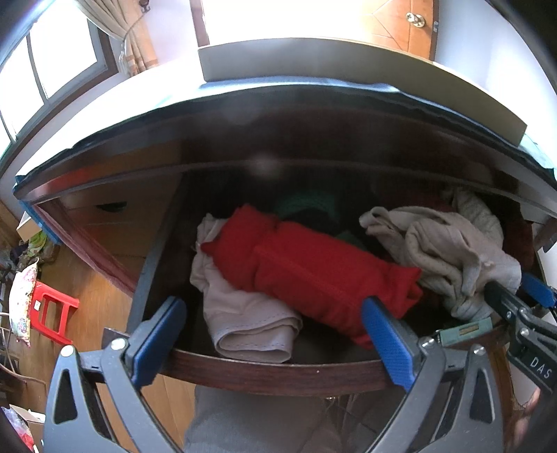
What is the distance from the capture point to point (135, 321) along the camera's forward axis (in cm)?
10.0

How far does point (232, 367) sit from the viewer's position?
0.276ft

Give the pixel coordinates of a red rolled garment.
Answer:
(313, 272)

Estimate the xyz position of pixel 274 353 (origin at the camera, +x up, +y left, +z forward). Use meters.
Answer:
(-0.075, -0.001, 0.125)

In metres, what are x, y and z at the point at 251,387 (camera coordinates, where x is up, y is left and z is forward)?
(-0.067, 0.010, 0.079)

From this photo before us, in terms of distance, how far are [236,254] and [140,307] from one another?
0.072 meters

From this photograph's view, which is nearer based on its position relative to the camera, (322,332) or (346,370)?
(346,370)

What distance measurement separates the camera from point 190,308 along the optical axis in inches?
6.11

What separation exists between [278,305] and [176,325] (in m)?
0.064

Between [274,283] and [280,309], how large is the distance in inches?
0.69

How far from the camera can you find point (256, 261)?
13.3 cm

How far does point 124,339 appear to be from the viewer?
0.063 metres

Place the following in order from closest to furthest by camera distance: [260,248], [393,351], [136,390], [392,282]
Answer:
[136,390]
[393,351]
[392,282]
[260,248]

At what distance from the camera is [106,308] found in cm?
80.8

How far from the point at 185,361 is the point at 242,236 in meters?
0.087

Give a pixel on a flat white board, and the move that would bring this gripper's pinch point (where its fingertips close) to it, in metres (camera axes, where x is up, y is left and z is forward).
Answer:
[348, 63], offset (0.133, -0.043, -0.047)

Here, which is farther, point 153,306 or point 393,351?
point 153,306

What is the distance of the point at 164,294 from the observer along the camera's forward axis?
0.410 feet

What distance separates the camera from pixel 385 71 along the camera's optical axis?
3.15 inches
